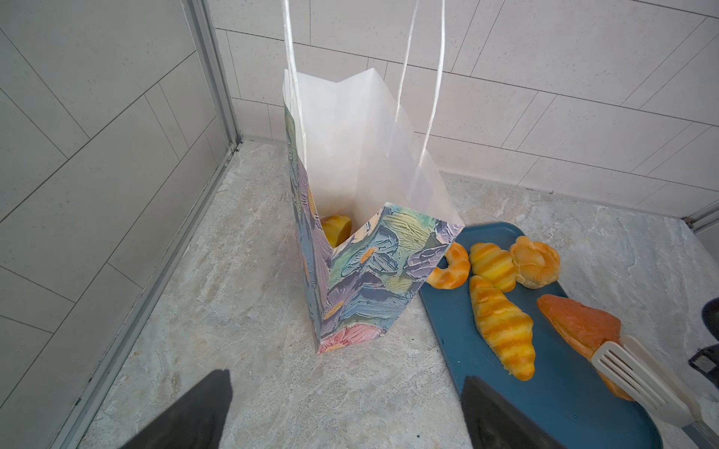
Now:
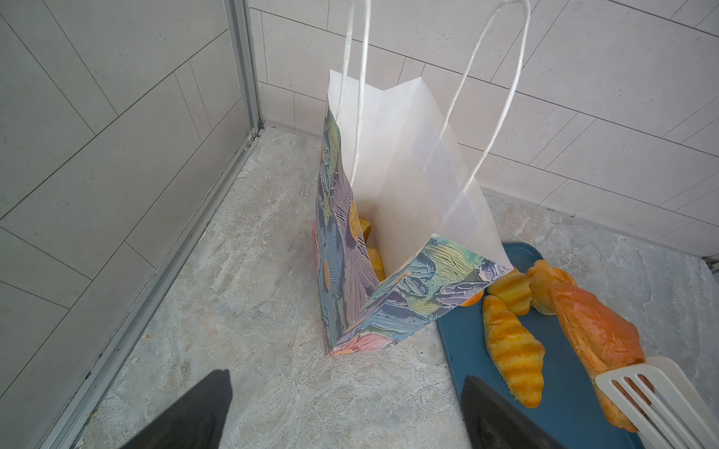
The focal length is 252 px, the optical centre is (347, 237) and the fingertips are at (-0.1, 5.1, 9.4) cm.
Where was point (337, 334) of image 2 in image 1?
[319, 324]
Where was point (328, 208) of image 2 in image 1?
[299, 201]
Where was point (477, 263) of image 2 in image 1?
[432, 225]
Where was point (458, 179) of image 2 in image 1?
[414, 155]
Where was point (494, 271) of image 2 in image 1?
[448, 232]
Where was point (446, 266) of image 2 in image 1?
[406, 234]
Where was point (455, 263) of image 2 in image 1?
[413, 230]
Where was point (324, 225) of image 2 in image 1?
[298, 220]
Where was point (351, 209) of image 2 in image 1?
[309, 191]
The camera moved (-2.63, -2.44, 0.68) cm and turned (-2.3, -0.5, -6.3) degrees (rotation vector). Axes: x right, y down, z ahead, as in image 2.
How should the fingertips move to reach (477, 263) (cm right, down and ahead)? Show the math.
Same point in image 1: (432, 225)
Lens distortion: small
With the camera's turn undone = (432, 225) rotated by (2.3, 0.5, 6.3) degrees = (436, 224)
Parallax in x = 436 - 477 = -41 px
Pixels from centre = 436 - 347 = 89 px
Depth = (focal length * move right - pixels from centre * move ahead) / parallax = (252 * (-2.63) - 89 * 0.68) / (-41) = (-662.76 - 60.52) / (-41) = -723.28 / (-41) = 17.6 cm
Right of the camera = (x - centre x) * depth / focal length = (477 - 347) * 17.6 / 252 = 9.1 cm
Down from the camera = (y - centre y) * depth / focal length = (263 - 237) * 17.6 / 252 = 1.8 cm
Offset = (right, down, depth) - fingertips = (9.1, 1.8, 17.6) - (-0.1, 5.1, 9.4) = (9.2, -3.3, 8.2) cm
Would the fingertips close on that exact spot? no
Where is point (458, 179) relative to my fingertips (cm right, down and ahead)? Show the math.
Same point in image 1: (414, 155)
Lens distortion: small
With the camera's turn undone = (414, 155) rotated by (2.3, 0.5, 6.3) degrees = (427, 152)
Parallax in x = 427 - 458 = -31 px
Pixels from centre = 427 - 347 = 80 px
Depth = (focal length * move right - pixels from centre * move ahead) / parallax = (252 * (-2.63) - 80 * 0.68) / (-31) = (-662.76 - 54.4) / (-31) = -717.16 / (-31) = 23.1 cm
Right of the camera ~ 10.2 cm
Down from the camera ~ -5.0 cm
Offset = (right, down, depth) - fingertips = (10.2, -5.0, 23.1) - (-0.1, 5.1, 9.4) = (10.3, -10.1, 13.7) cm
Would the fingertips close on that exact spot? no
